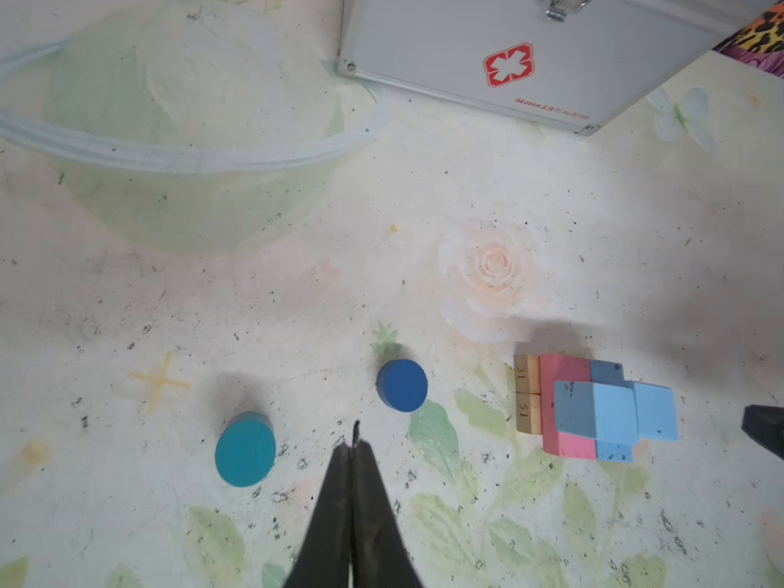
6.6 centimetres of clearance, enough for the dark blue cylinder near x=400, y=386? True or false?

true

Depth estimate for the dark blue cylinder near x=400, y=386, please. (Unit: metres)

roughly 0.218 metres

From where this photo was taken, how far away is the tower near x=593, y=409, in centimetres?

roughly 19.7 centimetres

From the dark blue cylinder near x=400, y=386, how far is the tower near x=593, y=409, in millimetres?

roughly 109 millimetres

